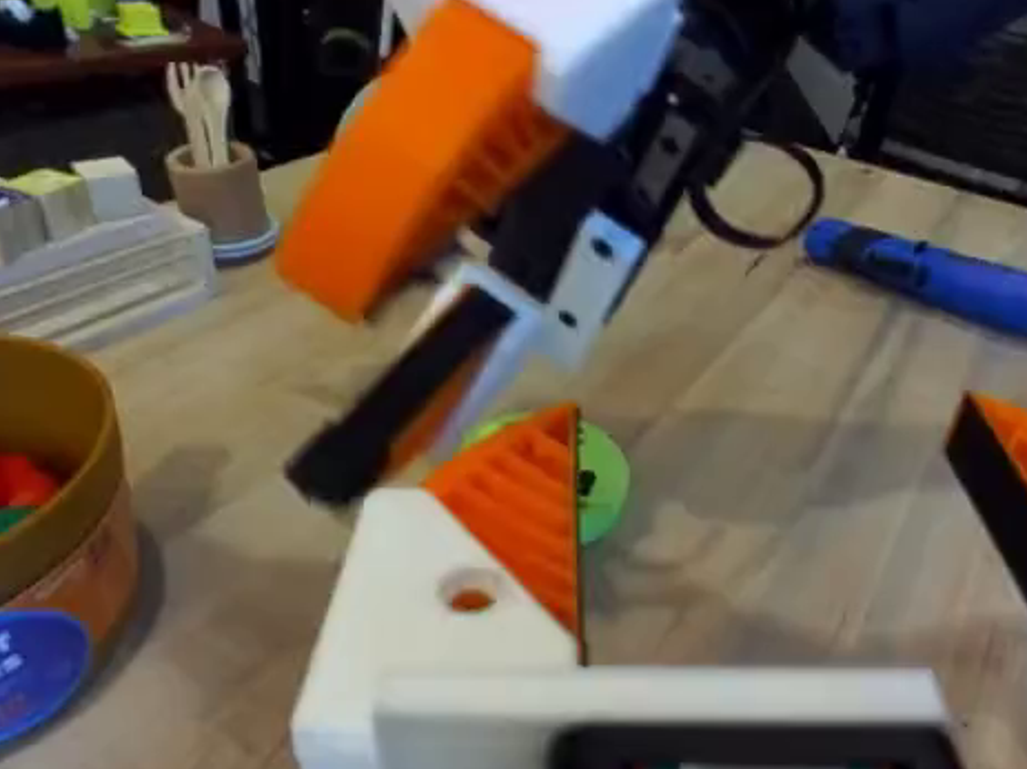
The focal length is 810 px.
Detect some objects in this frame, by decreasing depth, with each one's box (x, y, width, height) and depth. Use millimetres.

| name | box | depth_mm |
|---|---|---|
| blue round coaster | [213, 219, 66, 47] | 573 |
| small wooden cup | [166, 142, 105, 104] | 560 |
| wooden block | [73, 157, 76, 65] | 498 |
| wooden block | [9, 168, 89, 74] | 479 |
| green round disc | [461, 412, 169, 133] | 391 |

